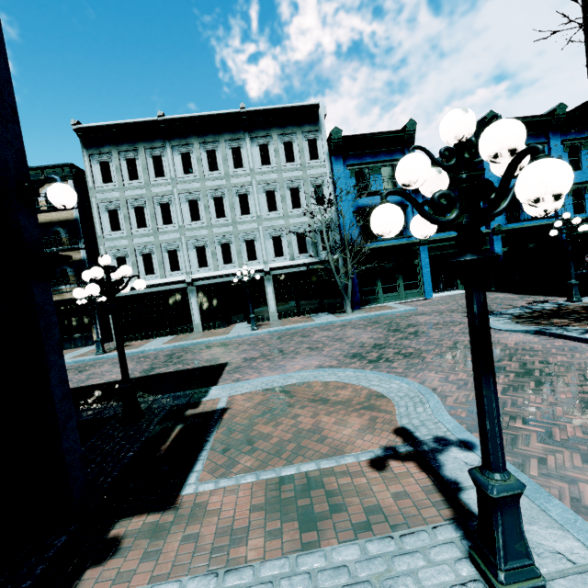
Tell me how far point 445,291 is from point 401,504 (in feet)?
66.8

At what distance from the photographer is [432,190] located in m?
2.54

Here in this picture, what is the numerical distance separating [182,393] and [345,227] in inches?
580

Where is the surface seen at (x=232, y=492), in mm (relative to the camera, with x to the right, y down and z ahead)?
(-800, 2603, 3848)

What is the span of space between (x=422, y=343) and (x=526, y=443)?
5.83 metres

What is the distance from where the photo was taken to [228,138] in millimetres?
18812

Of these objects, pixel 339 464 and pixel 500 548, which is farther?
pixel 339 464

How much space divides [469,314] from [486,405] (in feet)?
2.33

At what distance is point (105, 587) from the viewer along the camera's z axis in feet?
9.22

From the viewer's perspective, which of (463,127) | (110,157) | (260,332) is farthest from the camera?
(110,157)

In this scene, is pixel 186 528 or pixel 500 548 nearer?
pixel 500 548

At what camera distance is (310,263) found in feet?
63.6

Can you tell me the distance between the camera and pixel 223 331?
716 inches

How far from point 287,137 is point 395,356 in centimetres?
1630

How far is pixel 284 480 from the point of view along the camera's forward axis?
3953mm

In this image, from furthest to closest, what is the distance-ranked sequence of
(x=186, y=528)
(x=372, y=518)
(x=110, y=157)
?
(x=110, y=157) > (x=186, y=528) > (x=372, y=518)

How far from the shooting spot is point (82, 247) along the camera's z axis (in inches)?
758

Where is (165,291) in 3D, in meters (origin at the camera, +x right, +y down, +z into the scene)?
(-8.28, -0.15, 19.00)

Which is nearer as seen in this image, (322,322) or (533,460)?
(533,460)

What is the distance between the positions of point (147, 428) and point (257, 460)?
2941 millimetres

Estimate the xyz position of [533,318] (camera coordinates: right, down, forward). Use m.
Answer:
(8.95, 0.91, 11.00)

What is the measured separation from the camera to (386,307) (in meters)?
18.5

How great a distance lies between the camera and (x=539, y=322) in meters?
10.2
